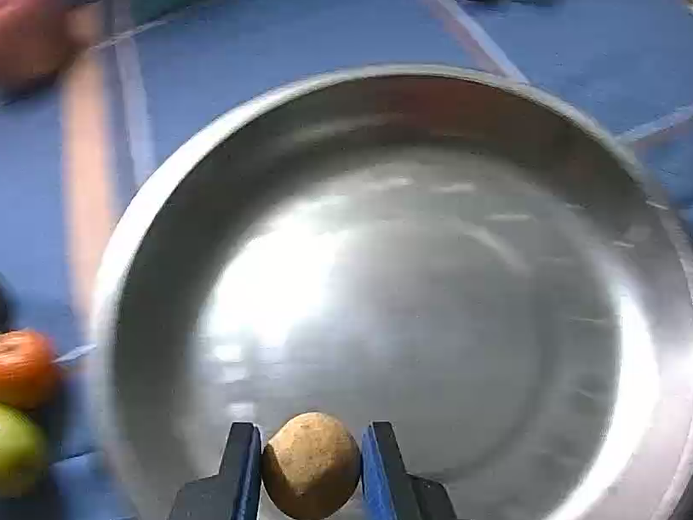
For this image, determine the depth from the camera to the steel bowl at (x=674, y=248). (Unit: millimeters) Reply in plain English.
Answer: Seen from the camera, the steel bowl at (x=674, y=248) lies at a depth of 165 mm.
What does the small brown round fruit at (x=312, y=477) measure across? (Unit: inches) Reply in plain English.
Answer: The span of the small brown round fruit at (x=312, y=477) from edge to edge is 0.9 in.
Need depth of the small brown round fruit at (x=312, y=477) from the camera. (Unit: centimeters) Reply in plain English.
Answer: The camera sees the small brown round fruit at (x=312, y=477) at a depth of 10.8 cm.
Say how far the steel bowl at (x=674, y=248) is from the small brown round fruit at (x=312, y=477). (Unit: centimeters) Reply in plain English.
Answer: Between the steel bowl at (x=674, y=248) and the small brown round fruit at (x=312, y=477), the distance is 16.4 cm.
